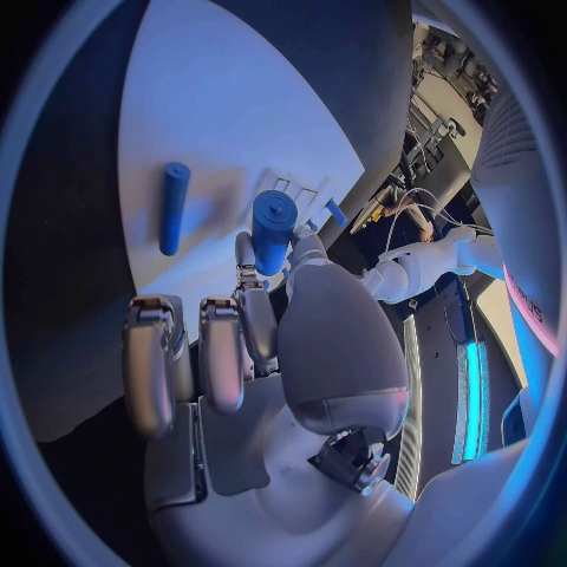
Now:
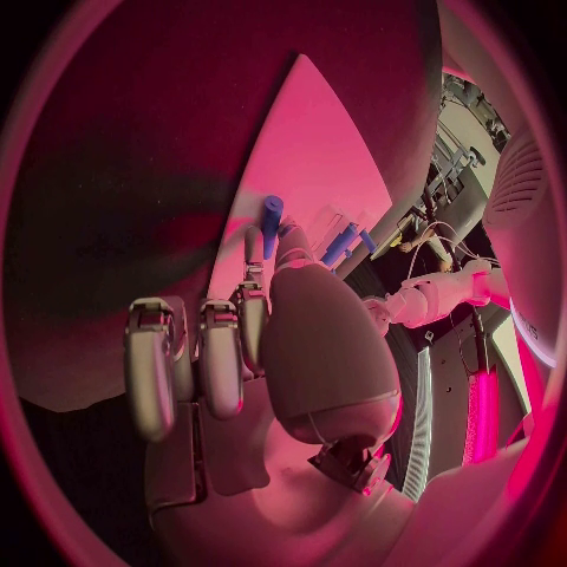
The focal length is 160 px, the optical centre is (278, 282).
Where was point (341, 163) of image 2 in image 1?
[270, 108]
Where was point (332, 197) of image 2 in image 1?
[269, 158]
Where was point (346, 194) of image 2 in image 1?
[292, 152]
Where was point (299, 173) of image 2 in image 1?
[199, 130]
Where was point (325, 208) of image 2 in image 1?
[263, 174]
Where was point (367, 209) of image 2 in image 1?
[331, 174]
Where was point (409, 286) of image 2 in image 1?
[387, 259]
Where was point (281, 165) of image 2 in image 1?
[166, 127]
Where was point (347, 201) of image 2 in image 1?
[297, 162]
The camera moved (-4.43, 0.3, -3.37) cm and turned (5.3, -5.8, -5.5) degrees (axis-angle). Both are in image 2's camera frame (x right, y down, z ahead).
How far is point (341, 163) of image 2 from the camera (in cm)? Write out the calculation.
Same point in image 1: (270, 108)
Lens distortion: too large to triangulate
Depth by eye: about 12.0 cm
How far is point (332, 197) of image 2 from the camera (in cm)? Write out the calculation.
Same point in image 1: (269, 158)
Lens distortion: too large to triangulate
Depth by eye: about 15.3 cm
